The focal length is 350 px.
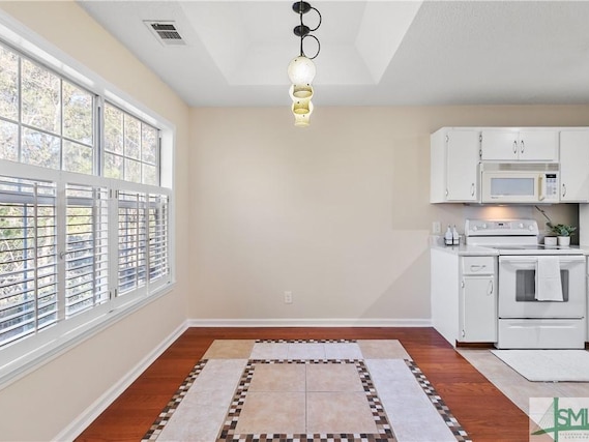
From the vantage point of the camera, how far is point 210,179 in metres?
4.00

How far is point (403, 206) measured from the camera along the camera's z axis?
12.8ft

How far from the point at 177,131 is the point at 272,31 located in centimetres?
139

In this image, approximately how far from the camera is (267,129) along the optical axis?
13.0ft

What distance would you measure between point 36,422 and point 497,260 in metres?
3.58

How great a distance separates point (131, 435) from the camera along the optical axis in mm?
2059

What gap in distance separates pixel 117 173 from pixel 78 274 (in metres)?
0.90

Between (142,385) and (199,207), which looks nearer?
(142,385)

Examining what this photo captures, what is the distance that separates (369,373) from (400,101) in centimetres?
275

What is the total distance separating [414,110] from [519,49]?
1.38m

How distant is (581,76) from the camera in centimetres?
301

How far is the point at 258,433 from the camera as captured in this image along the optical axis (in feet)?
6.74

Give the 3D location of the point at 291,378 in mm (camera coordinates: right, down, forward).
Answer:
(-22, 1220, 2707)

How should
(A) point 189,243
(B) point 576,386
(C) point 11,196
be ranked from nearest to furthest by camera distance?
(C) point 11,196 → (B) point 576,386 → (A) point 189,243

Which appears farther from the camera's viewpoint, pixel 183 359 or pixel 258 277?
pixel 258 277

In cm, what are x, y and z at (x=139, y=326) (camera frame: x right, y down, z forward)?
(-125, 85, 284)

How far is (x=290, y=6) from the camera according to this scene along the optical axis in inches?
105

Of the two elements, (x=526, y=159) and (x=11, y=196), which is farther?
(x=526, y=159)

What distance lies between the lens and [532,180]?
352cm

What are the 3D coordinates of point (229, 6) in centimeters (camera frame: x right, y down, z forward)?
(-48, -157, 258)

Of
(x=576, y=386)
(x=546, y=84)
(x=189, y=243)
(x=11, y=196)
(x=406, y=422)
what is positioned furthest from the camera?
(x=189, y=243)

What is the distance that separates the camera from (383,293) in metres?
3.94

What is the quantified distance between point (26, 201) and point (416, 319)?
12.1ft
